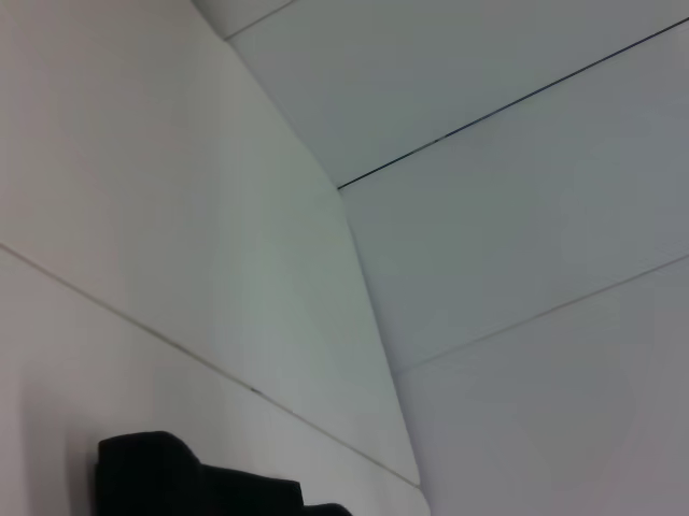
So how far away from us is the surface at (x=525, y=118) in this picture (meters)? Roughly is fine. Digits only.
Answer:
1.08
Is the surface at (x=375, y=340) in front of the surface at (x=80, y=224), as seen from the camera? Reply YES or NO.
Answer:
NO.
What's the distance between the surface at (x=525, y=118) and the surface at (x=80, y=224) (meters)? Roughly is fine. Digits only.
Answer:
0.84
